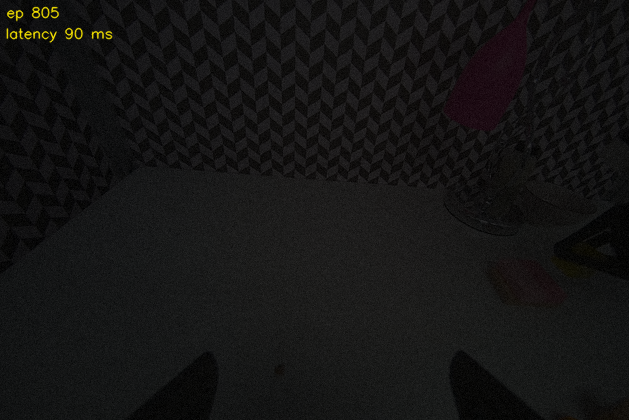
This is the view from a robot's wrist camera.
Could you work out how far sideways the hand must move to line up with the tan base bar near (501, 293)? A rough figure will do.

Right: 24 cm

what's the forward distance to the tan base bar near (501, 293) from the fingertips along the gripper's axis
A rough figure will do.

Around 19 cm

